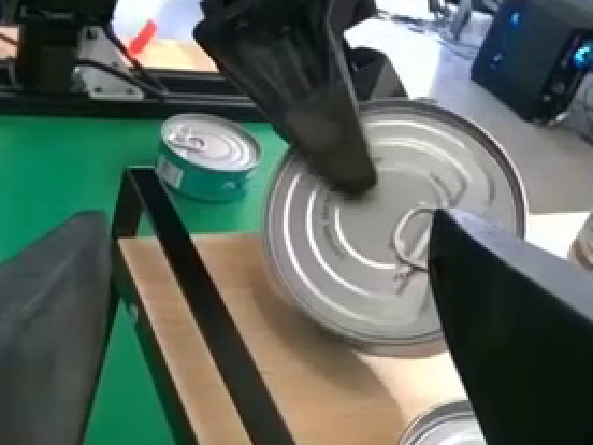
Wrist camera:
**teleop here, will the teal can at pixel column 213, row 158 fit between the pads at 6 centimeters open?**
no

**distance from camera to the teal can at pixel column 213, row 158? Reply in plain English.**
Seen from the camera, the teal can at pixel column 213, row 158 lies at a depth of 56.1 centimeters.

